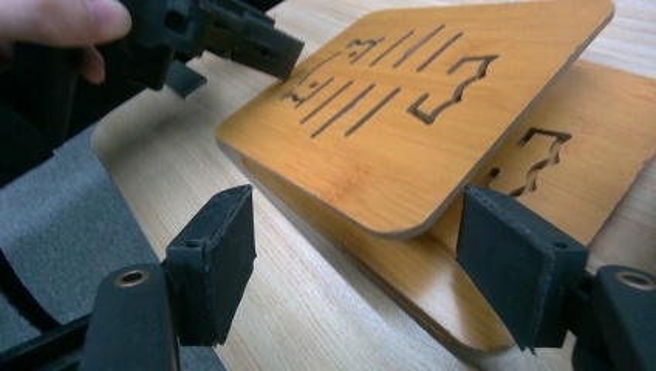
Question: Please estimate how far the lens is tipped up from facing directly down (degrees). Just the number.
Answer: 36

